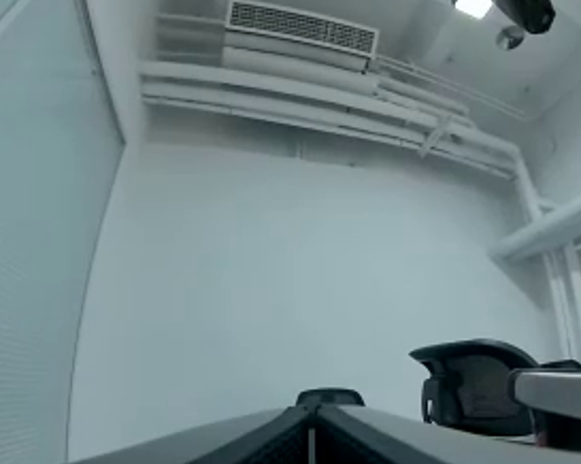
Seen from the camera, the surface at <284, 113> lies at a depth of 2.10 metres.
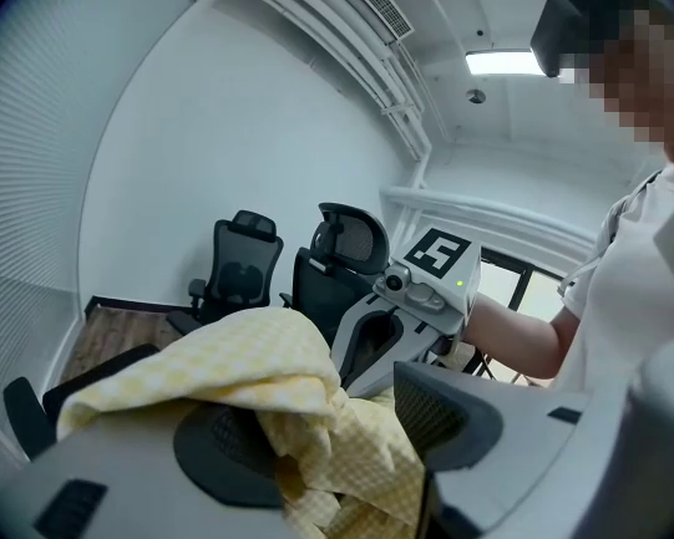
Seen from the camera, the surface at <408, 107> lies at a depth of 1.58 metres.
